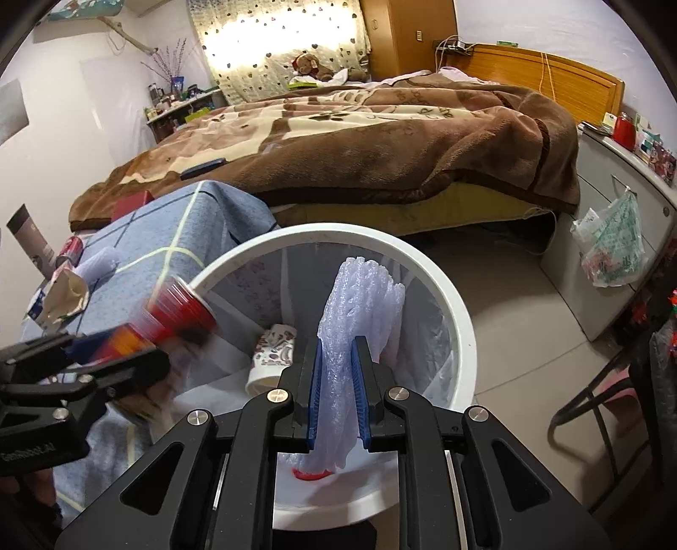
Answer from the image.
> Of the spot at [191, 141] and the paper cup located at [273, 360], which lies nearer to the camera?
The paper cup located at [273, 360] is closer.
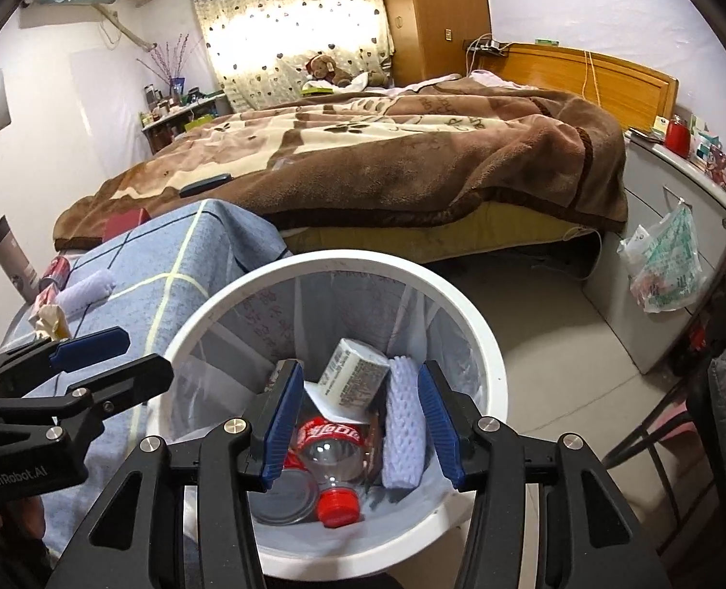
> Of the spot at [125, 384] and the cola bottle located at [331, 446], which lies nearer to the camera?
The spot at [125, 384] is closer.
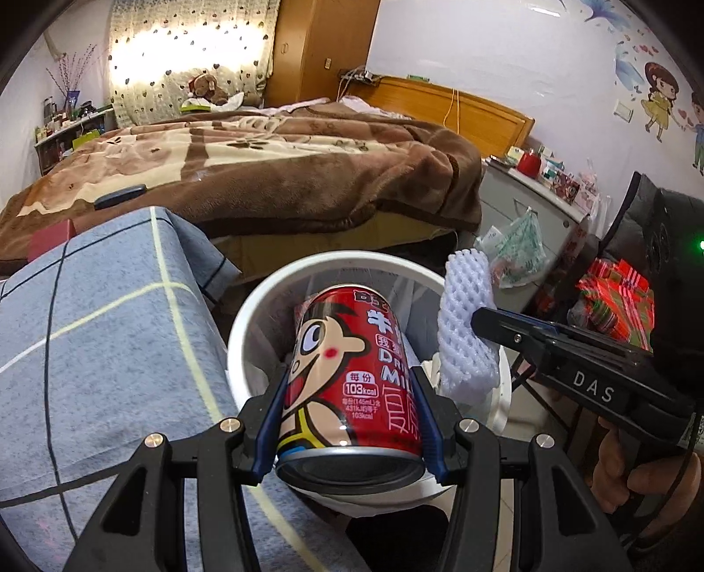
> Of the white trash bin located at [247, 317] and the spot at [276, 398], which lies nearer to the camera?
The spot at [276, 398] is closer.
